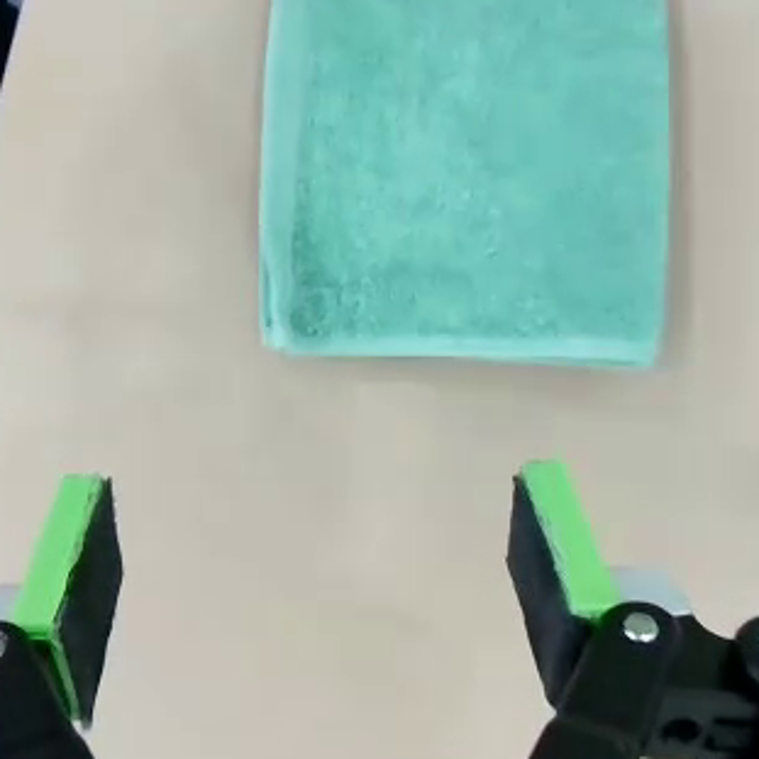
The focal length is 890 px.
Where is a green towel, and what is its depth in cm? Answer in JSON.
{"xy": [467, 91], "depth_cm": 36.7}
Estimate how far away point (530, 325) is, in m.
0.337
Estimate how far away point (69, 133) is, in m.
0.421
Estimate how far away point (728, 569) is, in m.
0.313
